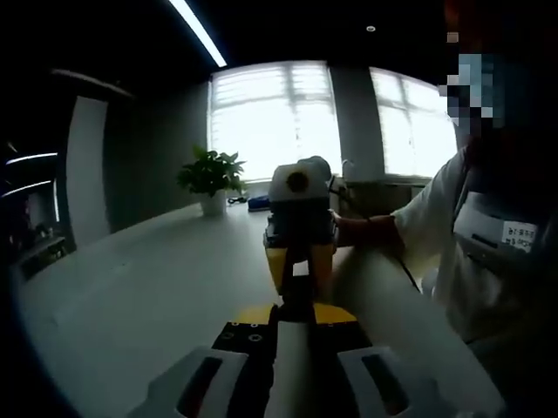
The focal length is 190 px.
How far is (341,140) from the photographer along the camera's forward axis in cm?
218.7

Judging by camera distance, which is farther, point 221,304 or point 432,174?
point 432,174

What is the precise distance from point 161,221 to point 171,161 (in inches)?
78.77

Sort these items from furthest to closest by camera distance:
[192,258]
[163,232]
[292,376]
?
1. [163,232]
2. [192,258]
3. [292,376]

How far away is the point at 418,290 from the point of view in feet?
0.663

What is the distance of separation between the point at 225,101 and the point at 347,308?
9.451 ft

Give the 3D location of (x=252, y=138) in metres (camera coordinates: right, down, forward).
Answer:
(-0.481, -1.112, 2.318)

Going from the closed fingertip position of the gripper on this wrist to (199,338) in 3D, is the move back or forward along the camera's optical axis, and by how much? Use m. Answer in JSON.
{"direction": "forward", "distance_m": 0.036}

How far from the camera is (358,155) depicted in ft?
7.246

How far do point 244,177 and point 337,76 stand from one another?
2010 millimetres

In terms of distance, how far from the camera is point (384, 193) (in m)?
2.215

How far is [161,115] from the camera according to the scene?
7.133ft

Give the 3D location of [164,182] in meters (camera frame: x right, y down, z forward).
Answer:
(-1.846, -0.556, 2.284)

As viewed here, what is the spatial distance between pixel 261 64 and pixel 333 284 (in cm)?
302.8

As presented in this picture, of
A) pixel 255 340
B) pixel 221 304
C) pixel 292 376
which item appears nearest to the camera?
pixel 255 340

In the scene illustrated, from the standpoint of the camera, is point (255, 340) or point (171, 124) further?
point (171, 124)

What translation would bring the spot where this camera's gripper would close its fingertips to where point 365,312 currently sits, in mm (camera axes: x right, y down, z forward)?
(97, 61, 65)

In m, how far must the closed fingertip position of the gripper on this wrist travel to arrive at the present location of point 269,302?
0.126

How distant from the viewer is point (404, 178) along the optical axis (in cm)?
221.2

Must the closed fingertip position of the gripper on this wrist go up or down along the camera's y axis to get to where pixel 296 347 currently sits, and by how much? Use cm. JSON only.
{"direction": "down", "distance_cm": 7.7}

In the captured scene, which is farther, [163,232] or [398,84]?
[398,84]

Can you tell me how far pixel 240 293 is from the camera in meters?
0.255

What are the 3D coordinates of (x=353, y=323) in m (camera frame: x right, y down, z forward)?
(0.033, 0.053, 0.079)

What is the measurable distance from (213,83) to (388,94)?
2.663 metres

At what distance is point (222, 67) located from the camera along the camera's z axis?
1.939 m

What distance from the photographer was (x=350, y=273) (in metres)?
0.283

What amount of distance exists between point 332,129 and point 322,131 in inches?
5.94
